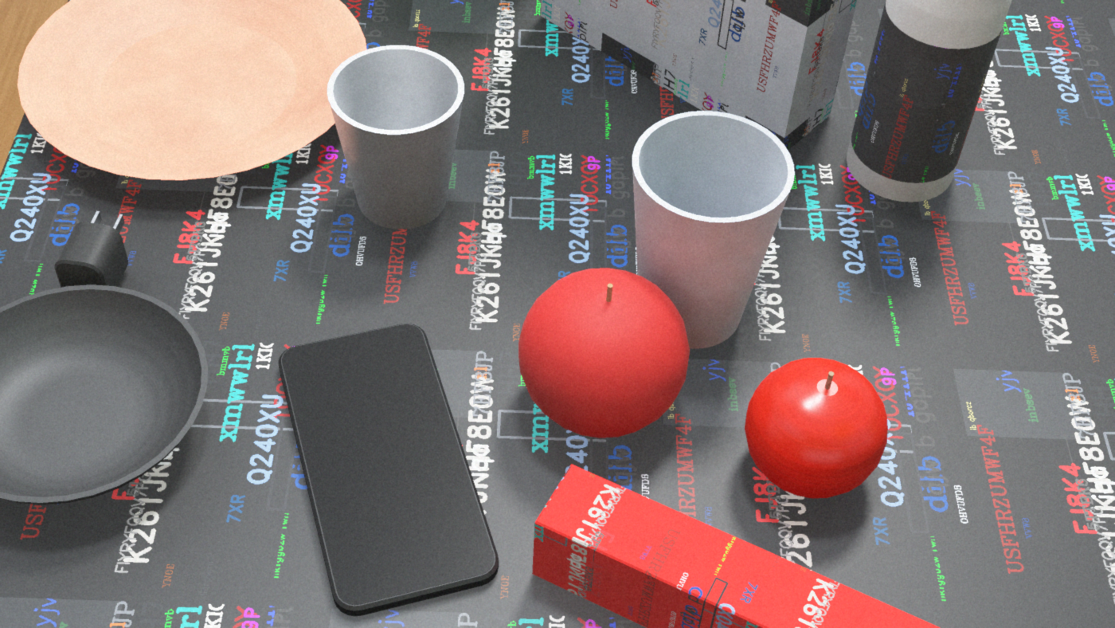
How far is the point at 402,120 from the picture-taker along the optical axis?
2.686ft

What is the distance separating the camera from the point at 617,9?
0.886 metres

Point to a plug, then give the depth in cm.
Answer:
(93, 255), 74.4 cm

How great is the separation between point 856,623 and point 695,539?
0.076 meters

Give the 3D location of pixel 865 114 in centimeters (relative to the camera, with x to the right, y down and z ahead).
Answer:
(17.3, -11.2, 82.2)

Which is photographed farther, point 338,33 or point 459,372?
point 338,33

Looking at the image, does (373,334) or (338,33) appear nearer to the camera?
(373,334)

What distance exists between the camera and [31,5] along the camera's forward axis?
2109 millimetres

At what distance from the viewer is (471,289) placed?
783 millimetres

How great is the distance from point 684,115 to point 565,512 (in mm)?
212

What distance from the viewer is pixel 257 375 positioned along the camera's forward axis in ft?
2.425

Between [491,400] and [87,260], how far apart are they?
0.714 ft

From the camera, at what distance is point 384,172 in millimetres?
770

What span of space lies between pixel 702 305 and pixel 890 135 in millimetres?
168

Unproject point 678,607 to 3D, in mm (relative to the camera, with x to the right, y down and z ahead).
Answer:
(52, 126, 628)

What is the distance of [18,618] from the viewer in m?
0.644

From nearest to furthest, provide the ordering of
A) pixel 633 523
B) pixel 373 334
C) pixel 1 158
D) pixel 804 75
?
pixel 633 523
pixel 373 334
pixel 804 75
pixel 1 158

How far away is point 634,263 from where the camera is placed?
2.627 ft
